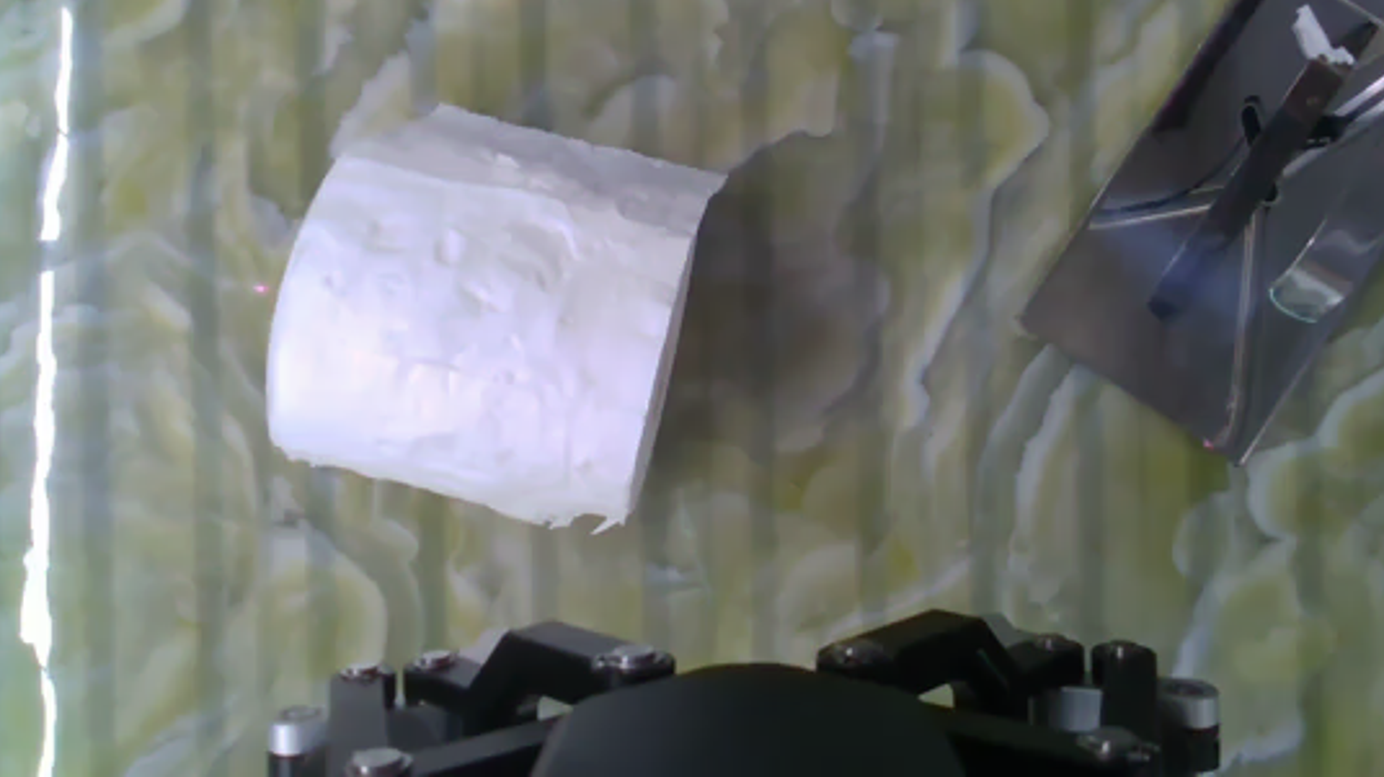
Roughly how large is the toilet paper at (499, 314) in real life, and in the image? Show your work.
True size ~ 11.0 cm
Edges: (290, 258), (669, 360)
Apparent size = sqrt((669 - 290)**2 + (360 - 258)**2) = 392 px
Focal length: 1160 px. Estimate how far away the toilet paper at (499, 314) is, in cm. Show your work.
Distance = focal length * true size / apparent size = 1160 * 11.0 / 392 = 32.6 cm
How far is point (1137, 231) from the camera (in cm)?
42.6
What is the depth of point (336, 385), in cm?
32.9
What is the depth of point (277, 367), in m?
0.329
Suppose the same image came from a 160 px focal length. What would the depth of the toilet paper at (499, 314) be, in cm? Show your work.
Distance = focal length * true size / apparent size = 160 * 11.0 / 392 = 4.5 cm
